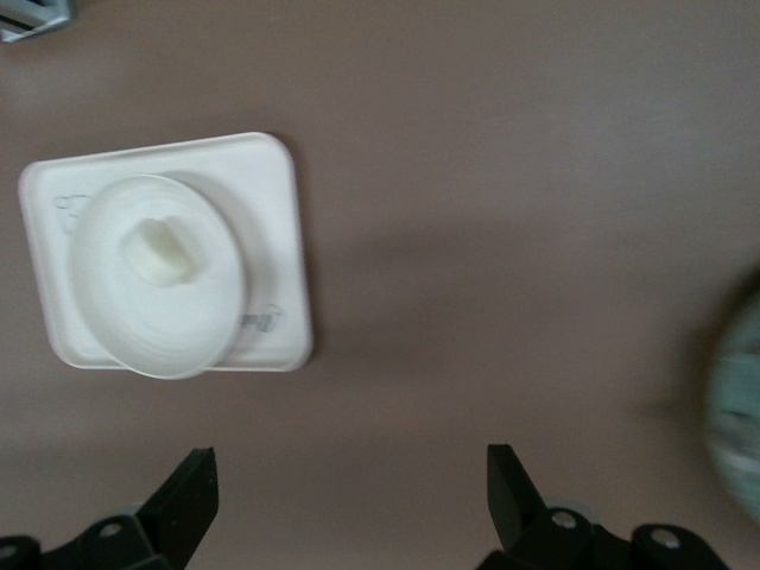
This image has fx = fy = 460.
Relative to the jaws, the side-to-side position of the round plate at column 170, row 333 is 0.201m to the left.
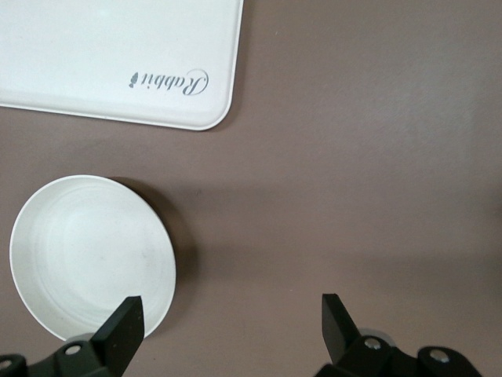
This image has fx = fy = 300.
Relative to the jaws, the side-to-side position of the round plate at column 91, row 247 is 0.172m to the left.
